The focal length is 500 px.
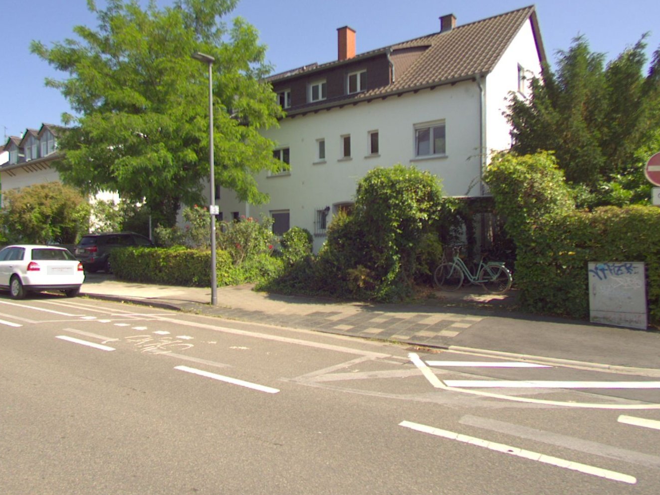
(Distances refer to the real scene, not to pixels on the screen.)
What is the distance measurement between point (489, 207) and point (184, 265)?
30.0 feet

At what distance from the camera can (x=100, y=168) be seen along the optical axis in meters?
17.4

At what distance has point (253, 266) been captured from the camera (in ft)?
54.1

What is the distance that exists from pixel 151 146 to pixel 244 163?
11.0 feet

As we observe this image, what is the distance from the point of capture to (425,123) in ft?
57.2

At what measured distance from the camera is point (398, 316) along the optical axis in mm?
10154

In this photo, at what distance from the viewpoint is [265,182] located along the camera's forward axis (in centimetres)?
2153

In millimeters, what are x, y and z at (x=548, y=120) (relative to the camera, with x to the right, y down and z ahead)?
(5115, -2949, 12329)

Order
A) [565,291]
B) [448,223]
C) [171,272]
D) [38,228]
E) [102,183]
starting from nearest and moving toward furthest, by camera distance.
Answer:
1. [565,291]
2. [448,223]
3. [171,272]
4. [102,183]
5. [38,228]

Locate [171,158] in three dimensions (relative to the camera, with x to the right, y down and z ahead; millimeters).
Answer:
(-4920, -2670, 14915)

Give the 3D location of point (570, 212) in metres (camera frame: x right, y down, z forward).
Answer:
(4.19, -0.60, 9.23)

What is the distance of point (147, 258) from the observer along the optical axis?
16.5 metres

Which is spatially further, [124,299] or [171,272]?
[171,272]

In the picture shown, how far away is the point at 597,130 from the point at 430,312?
6.27 metres

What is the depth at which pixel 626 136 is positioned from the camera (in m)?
11.8

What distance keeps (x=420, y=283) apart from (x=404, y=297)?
1349 millimetres

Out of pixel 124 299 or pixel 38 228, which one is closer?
pixel 124 299

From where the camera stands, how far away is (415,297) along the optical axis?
11931 millimetres

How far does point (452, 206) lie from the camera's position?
11.2 meters

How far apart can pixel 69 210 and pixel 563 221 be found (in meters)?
23.8

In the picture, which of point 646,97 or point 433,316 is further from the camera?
point 646,97

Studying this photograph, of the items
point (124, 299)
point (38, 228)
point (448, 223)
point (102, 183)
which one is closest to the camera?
point (448, 223)

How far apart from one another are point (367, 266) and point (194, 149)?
765 centimetres
